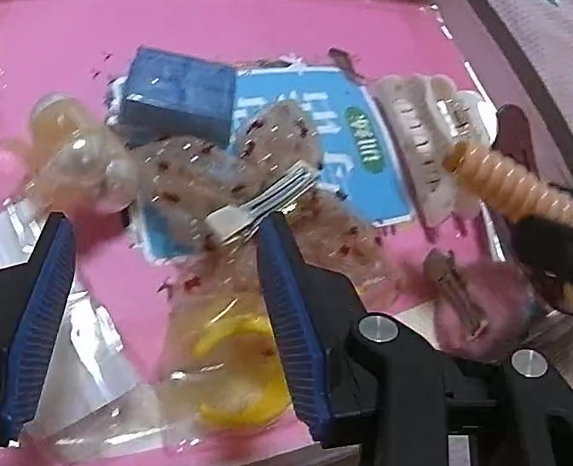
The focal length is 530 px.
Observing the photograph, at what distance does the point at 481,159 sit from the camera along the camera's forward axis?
0.174 metres

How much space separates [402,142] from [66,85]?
15.3 cm

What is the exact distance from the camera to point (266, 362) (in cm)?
16.4

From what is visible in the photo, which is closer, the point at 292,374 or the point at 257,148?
the point at 292,374

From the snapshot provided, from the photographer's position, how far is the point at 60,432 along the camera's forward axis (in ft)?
0.474

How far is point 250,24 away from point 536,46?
21.5cm

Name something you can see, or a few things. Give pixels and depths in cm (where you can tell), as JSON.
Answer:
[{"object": "pink floor", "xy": [28, 37], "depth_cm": 19.7}, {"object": "metal clip", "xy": [263, 203]}, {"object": "blue block", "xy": [182, 92], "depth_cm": 18.5}, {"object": "clear bag", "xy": [241, 369]}, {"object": "peach spiral hair tie", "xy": [518, 190]}]

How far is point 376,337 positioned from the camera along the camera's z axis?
0.281ft

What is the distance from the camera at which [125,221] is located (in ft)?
0.598

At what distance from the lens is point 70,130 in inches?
5.84

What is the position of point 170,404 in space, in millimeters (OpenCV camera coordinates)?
(-33, 56, 159)

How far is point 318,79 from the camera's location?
0.805 feet

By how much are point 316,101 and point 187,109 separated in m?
0.077

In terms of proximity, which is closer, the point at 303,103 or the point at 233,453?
the point at 233,453

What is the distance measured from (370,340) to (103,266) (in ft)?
0.384

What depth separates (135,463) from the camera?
0.151 metres

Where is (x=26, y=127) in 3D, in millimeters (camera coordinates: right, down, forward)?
(-100, -38, 182)

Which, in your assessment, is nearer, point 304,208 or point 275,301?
point 275,301
